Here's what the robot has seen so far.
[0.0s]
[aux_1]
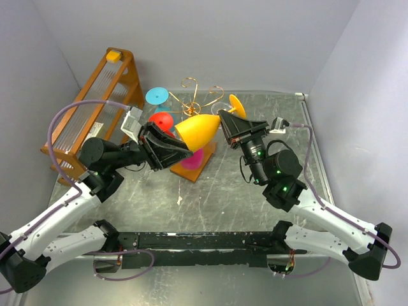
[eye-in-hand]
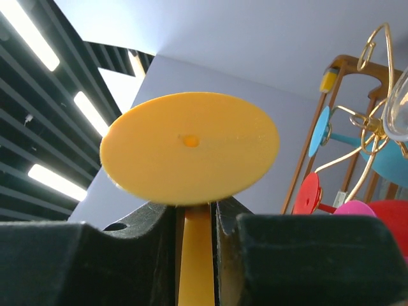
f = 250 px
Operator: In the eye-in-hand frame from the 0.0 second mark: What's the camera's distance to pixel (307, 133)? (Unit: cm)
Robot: 85.5
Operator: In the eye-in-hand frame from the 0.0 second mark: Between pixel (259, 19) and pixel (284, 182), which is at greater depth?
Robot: pixel (284, 182)
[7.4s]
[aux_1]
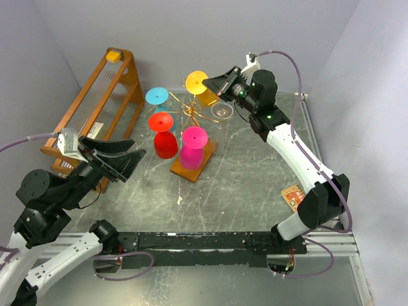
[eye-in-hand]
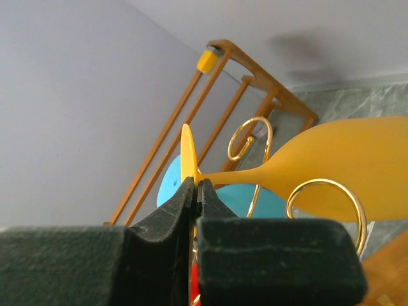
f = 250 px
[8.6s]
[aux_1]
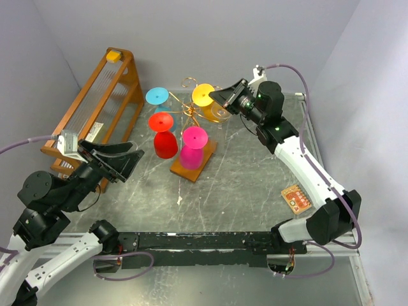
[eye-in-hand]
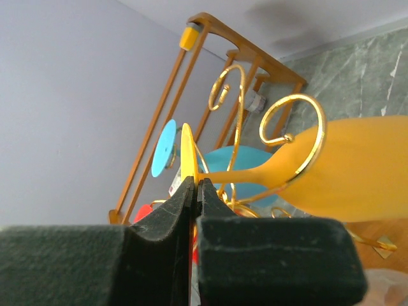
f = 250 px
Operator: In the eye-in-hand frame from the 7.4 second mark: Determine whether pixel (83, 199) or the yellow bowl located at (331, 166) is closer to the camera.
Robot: yellow bowl located at (331, 166)
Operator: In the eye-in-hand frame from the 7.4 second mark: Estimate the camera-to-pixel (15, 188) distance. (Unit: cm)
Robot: 62.5
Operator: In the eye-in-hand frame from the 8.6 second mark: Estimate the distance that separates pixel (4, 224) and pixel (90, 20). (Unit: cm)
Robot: 57.9
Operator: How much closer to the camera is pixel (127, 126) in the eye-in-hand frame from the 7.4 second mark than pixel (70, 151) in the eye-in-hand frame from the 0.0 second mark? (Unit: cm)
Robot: 185.6
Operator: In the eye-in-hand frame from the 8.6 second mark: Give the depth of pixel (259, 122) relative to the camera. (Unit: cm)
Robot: 71.8
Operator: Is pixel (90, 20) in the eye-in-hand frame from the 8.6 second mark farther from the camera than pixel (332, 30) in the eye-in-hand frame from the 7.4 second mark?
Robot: Yep.
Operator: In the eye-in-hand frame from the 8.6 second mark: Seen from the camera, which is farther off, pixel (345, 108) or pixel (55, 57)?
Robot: pixel (55, 57)
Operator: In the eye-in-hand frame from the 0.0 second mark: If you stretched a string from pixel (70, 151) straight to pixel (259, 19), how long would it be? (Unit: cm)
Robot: 250.4
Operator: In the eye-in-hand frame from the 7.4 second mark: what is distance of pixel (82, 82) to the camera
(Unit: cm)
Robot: 65.5
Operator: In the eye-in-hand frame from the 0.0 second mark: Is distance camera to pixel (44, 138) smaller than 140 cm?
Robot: Nope.
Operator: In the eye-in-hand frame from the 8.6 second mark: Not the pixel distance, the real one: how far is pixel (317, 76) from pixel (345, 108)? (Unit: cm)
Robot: 12.6
